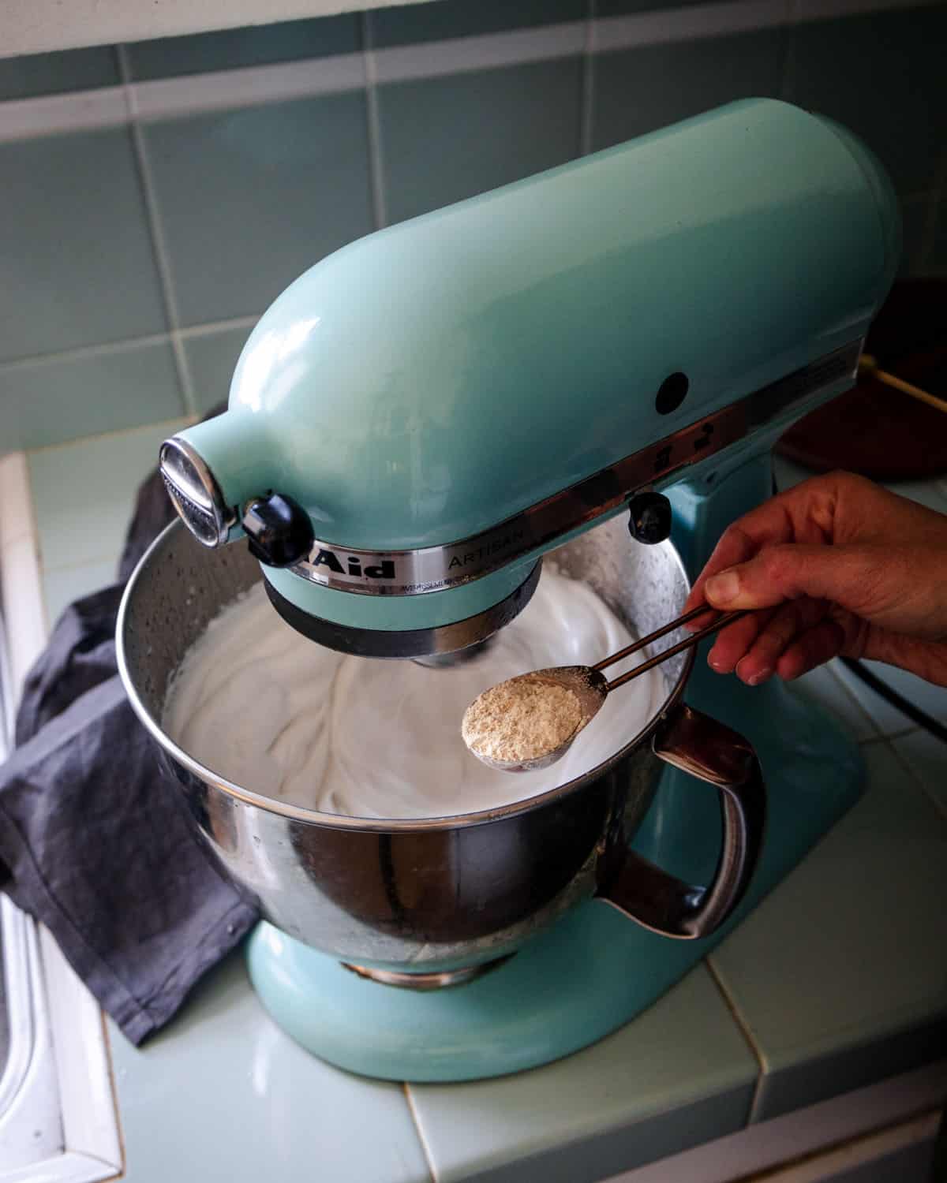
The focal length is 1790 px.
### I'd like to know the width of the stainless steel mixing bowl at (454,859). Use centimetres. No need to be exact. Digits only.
23

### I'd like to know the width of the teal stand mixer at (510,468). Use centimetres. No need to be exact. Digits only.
26

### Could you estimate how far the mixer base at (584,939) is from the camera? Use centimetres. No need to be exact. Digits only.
78

